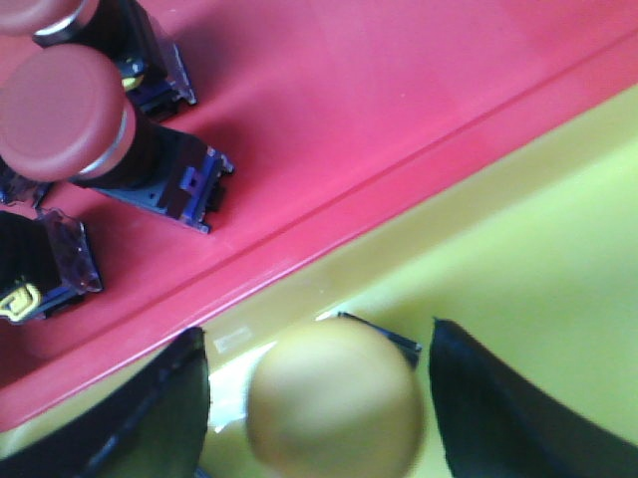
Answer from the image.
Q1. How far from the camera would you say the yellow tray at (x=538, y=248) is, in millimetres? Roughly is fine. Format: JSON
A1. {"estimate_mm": 174}

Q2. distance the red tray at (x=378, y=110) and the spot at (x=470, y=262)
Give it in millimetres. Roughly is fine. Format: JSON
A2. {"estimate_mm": 70}

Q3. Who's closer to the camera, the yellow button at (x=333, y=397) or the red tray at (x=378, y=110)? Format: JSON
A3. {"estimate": "yellow button"}

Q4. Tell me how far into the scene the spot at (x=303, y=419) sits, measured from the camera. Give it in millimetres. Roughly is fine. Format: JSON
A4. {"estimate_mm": 103}

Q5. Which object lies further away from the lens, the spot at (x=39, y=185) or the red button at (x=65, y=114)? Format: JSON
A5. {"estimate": "spot at (x=39, y=185)"}

